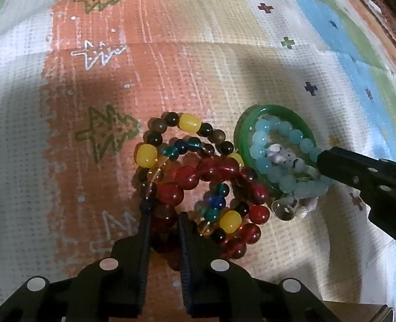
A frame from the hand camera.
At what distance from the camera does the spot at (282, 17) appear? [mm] Its depth is about 237 mm.
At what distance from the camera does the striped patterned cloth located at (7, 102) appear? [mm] Its depth is about 120 mm.
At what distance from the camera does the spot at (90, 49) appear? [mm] Its depth is about 153 mm.
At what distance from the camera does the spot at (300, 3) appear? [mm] Its depth is about 270 mm.
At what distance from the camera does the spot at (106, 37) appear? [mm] Its depth is about 161 mm.
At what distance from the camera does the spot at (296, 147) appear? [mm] Its depth is about 179 mm.
